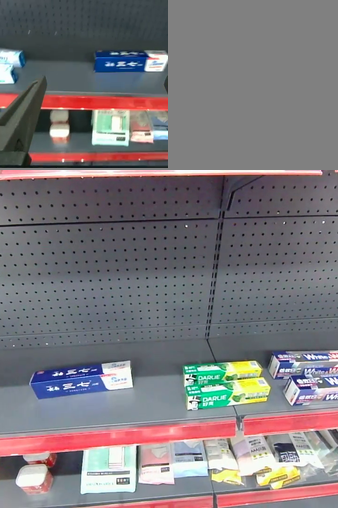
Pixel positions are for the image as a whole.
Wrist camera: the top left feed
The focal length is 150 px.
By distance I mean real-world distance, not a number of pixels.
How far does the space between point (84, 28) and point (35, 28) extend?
0.179 m

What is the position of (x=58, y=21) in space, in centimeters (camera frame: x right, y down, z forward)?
(-8.9, -22.5, 57.0)

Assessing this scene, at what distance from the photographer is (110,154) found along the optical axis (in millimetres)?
672

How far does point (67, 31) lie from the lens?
590 millimetres

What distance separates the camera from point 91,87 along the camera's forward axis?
39.6cm

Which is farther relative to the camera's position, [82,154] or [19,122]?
[82,154]

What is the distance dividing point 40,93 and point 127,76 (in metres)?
0.358

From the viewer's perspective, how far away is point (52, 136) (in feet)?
2.120

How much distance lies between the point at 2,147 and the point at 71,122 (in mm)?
705

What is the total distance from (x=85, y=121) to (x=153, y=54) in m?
0.466

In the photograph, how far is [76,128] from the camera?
2.426 ft

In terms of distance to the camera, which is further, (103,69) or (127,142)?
(127,142)

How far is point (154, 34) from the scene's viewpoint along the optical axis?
1.920ft

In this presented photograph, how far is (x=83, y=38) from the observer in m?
0.587

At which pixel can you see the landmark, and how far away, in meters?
(131,61), 0.432 meters

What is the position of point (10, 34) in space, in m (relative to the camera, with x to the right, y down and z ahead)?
(-0.265, -0.181, 0.586)

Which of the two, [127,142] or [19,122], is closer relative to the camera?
[19,122]

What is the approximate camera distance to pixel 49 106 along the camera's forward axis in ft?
1.276
